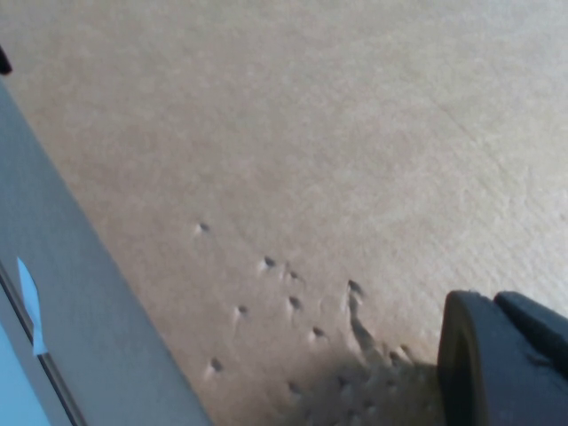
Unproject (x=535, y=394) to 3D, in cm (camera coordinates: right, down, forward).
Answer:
(3.7, 2.5, 7.7)

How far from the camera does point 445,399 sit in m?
0.113

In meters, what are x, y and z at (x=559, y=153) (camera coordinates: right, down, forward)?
(0.086, -0.020, 0.166)

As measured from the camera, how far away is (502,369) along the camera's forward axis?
0.084m

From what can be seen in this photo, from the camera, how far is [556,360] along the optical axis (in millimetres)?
87

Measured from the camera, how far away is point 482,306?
0.106 metres

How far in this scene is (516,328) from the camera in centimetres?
9.8

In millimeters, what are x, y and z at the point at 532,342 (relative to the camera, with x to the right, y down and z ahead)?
(44, 21, 93)

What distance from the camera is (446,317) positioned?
0.115 metres

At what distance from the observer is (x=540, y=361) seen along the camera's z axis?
0.087 m

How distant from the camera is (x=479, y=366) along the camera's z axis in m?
0.085

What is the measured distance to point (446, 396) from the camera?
112 mm
